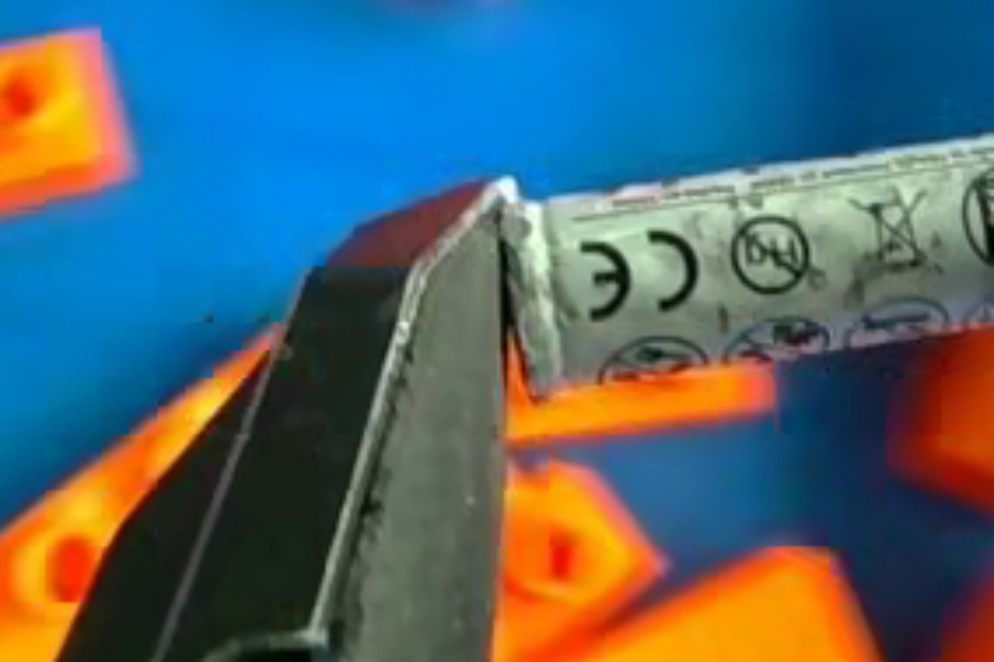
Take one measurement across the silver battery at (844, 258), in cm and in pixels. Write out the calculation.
True size ≈ 1.4 cm
Edges: (830, 163), (857, 344)
Size in the image = √((857 − 830)² + (344 − 163)²) = 183 px
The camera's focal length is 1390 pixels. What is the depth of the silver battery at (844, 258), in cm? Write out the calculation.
Depth = focal length × true size ÷ size in the image = 1390 × 1.4 ÷ 183 = 10.6 cm
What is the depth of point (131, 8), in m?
0.16
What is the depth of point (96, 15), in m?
0.16
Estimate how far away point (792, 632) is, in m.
0.15
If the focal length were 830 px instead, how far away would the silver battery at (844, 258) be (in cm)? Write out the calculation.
Depth = focal length × true size ÷ size in the image = 830 × 1.4 ÷ 183 = 6.3 cm
